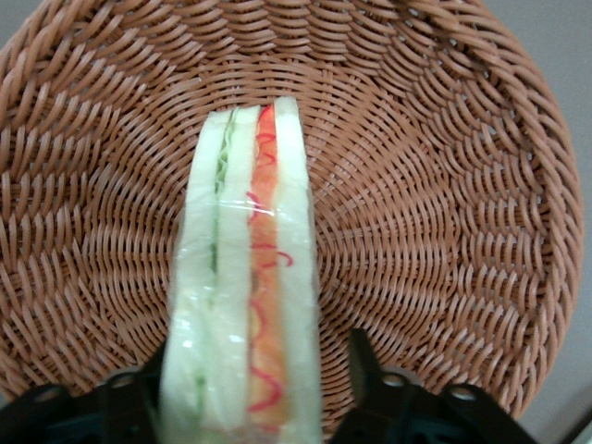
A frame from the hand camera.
Suppose the picture is shown in a mirror. Does the basket at (444, 185) then appear on the left?
Answer:
yes
To tow the basket at (444, 185) closer to the centre of the photo, which side of it should the rope be tied to, left or right?
Answer:
left
